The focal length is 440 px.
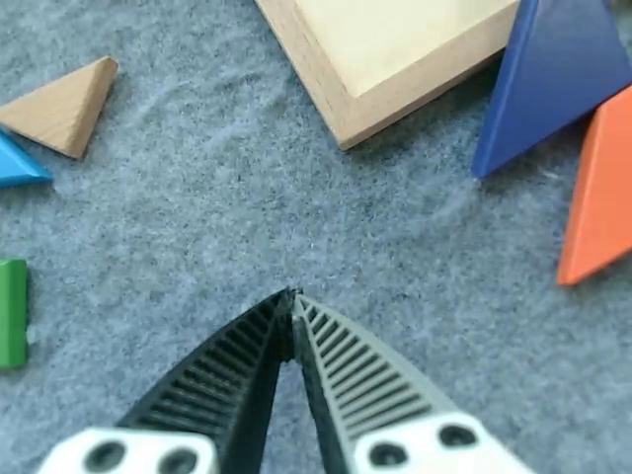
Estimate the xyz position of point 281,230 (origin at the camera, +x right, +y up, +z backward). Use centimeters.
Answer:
(-1.0, 0.3, -13.6)

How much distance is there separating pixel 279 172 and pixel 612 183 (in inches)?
3.52

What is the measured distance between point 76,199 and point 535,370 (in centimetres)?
15.0

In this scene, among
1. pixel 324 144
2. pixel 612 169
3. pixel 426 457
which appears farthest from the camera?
pixel 324 144

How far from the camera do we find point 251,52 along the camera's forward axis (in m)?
0.141

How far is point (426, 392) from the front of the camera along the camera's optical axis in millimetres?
83

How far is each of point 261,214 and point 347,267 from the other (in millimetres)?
31

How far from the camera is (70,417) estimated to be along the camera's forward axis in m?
0.145

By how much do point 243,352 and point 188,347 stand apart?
0.046m

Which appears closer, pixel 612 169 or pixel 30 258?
pixel 612 169

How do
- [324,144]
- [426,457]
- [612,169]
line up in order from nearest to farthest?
1. [426,457]
2. [612,169]
3. [324,144]

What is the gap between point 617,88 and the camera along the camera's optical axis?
0.113m

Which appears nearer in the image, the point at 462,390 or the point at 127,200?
the point at 462,390

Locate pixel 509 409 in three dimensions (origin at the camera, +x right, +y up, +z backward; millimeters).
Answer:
(52, -46, -121)

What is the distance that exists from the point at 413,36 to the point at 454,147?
0.035 meters

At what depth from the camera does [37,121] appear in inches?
5.65

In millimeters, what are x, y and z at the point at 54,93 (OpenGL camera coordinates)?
(-84, 47, -143)

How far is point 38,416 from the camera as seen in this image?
0.147 meters

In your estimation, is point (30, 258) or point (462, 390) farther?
point (30, 258)

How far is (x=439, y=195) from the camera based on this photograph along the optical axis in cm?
12.8

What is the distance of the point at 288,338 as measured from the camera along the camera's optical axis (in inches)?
4.63

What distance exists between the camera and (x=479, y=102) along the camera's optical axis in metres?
0.128

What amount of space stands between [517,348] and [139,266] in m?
0.116
